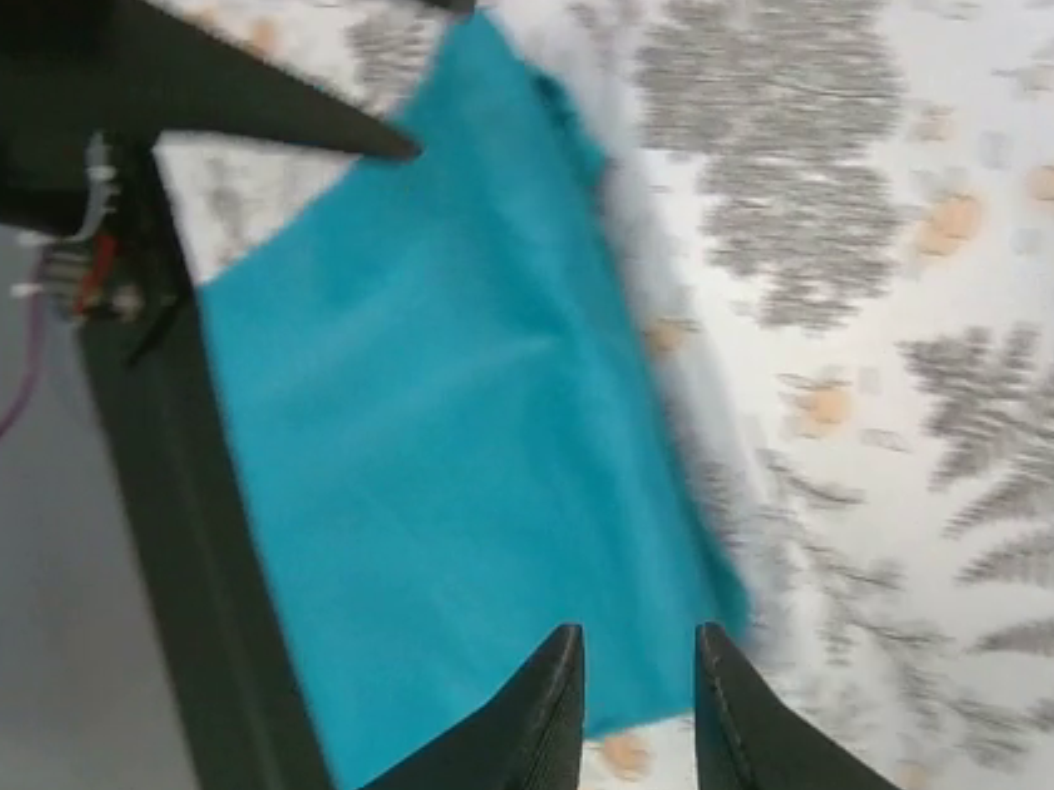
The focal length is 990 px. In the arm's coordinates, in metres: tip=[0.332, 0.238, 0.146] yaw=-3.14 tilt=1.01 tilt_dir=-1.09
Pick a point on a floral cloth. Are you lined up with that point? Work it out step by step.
Floral cloth: at (1027, 219)
Spot straight below the gripper: (948, 582)
Offset right in the image ≈ 0.020 m
Offset up in the image ≈ 0.091 m
Image right, in the arm's axes = (cos(yaw), sin(yaw)) = (cos(-3.14), sin(-3.14)) = (-1.000, -0.002)
Image up, in the arm's axes = (-sin(yaw), cos(yaw)) = (0.002, -1.000)
Move = offset right × image right + offset up × image up = 0.020 × (-1.000, -0.002) + 0.091 × (0.002, -1.000) = (-0.020, -0.091) m
Target = tip + move = (0.332, 0.238) + (-0.020, -0.091) = (0.312, 0.147) m
Length of the move = √((-0.020)² + (-0.091)²) = 0.093 m
Lined up (within 0.02 m)? 0.093 ≥ 0.02, so no
